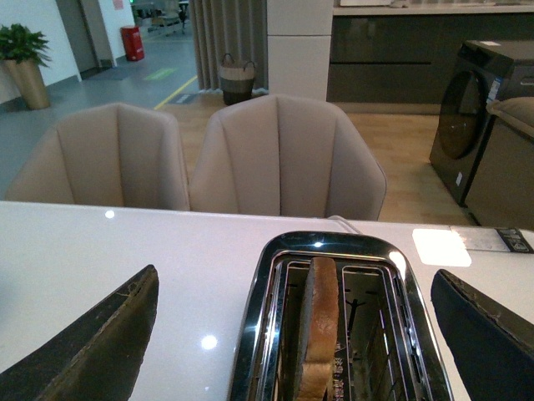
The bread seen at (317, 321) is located 13 cm from the end effector's fingertips.
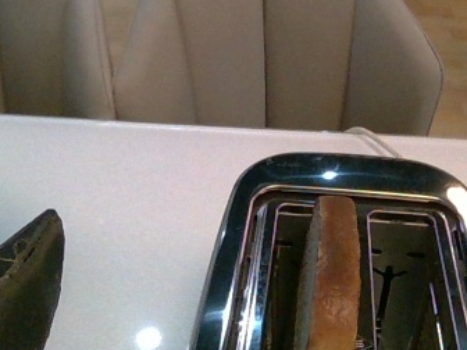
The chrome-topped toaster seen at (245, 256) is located 21 cm from the end effector's fingertips.
